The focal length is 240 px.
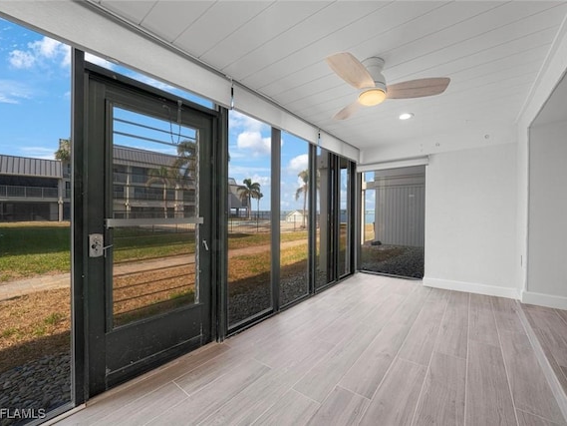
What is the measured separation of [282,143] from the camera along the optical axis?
2907mm

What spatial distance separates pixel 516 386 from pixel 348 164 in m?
3.55

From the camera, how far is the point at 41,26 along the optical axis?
4.40ft

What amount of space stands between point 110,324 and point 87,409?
1.50 ft

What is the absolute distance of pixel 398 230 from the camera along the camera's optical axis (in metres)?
4.29

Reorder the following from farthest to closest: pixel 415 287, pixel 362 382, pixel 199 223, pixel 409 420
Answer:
pixel 415 287 → pixel 199 223 → pixel 362 382 → pixel 409 420

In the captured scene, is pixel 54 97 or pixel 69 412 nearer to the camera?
pixel 69 412

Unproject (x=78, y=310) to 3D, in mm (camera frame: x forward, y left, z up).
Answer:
(1537, 1229, -588)

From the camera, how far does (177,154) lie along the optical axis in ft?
6.65

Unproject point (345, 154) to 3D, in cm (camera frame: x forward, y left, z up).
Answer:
(410, -107, 100)

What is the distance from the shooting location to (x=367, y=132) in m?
3.57

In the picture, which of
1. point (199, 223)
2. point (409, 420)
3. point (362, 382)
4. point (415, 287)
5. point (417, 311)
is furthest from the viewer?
point (415, 287)

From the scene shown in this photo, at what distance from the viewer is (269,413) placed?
144 cm

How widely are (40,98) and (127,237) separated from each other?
1210 millimetres

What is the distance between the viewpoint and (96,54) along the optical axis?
1.54m

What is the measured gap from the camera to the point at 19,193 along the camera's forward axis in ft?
5.24

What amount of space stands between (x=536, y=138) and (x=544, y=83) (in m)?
0.94

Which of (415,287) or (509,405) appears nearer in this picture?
(509,405)

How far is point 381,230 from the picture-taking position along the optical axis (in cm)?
444

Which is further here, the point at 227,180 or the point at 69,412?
the point at 227,180

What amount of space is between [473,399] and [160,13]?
3.08 metres

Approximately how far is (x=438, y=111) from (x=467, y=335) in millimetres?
2424

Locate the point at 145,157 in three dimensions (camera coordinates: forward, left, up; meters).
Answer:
(1.86, 1.01, 0.41)
